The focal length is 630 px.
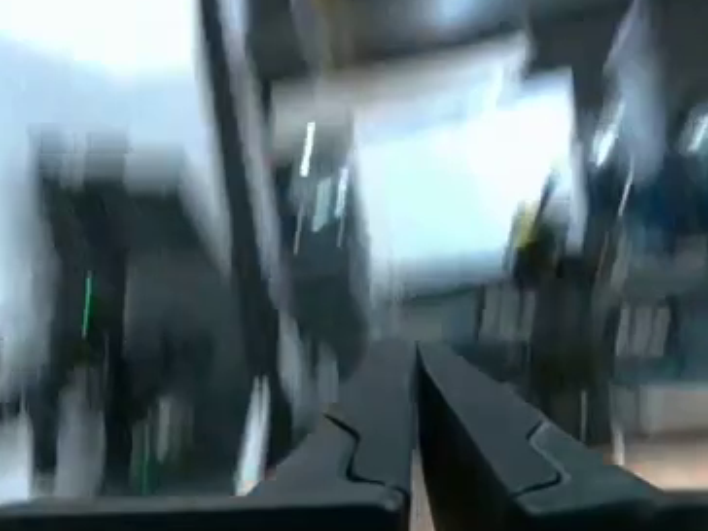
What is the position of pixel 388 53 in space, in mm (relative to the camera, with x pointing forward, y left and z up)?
(3380, -188, 1148)

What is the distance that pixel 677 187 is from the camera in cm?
297.0

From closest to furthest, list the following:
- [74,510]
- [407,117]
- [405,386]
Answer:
[74,510]
[405,386]
[407,117]

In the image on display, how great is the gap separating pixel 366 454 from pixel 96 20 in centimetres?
189.4

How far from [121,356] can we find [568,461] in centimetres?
92.2

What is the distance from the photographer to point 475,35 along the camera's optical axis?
10.486 feet

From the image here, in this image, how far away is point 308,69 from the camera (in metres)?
3.573

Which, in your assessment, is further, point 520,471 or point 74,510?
point 520,471

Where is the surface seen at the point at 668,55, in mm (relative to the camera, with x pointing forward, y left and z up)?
(2922, -1492, 997)

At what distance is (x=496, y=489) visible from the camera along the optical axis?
63 millimetres

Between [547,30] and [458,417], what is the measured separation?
10.983 feet

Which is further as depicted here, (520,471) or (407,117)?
(407,117)

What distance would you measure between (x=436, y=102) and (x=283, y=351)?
2.720 metres

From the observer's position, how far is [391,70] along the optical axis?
132.77 inches

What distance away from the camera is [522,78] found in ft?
10.303

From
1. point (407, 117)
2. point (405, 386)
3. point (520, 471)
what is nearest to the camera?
point (520, 471)

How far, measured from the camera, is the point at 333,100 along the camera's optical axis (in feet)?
11.545

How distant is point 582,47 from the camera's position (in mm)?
3010

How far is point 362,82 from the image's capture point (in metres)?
3.442

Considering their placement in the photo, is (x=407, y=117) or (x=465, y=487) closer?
(x=465, y=487)

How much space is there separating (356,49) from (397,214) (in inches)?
36.98

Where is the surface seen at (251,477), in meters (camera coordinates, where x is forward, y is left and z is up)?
(0.773, 0.123, -0.258)

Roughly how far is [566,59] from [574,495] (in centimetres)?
332.1
